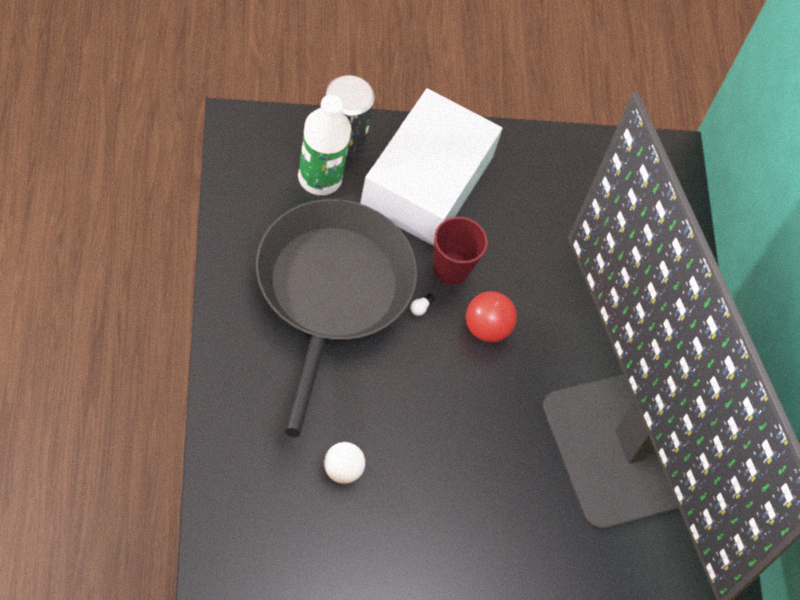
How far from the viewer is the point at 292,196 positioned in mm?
2338

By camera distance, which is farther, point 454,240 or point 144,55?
point 144,55

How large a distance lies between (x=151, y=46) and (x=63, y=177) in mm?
391

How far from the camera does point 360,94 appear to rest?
7.589ft

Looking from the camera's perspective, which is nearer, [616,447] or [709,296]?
[709,296]

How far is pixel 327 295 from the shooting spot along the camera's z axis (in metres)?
2.26

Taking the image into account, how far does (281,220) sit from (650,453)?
647mm

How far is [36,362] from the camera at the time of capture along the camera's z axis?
9.631 ft

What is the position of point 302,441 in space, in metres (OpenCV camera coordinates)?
(-0.139, 0.201, 2.144)

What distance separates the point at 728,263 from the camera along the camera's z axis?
2.34 meters

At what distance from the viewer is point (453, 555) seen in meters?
2.09

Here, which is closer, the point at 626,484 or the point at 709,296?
the point at 709,296

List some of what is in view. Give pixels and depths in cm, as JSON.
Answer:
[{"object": "box", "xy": [430, 165], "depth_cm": 230.0}, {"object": "bulb", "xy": [421, 304], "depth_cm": 224.9}]

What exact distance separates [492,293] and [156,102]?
4.260 feet

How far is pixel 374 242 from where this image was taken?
231.2cm

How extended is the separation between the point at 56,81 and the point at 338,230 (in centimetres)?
120.0

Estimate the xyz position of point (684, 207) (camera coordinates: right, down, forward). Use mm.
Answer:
(344, -112, 1823)

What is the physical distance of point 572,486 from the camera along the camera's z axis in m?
2.16
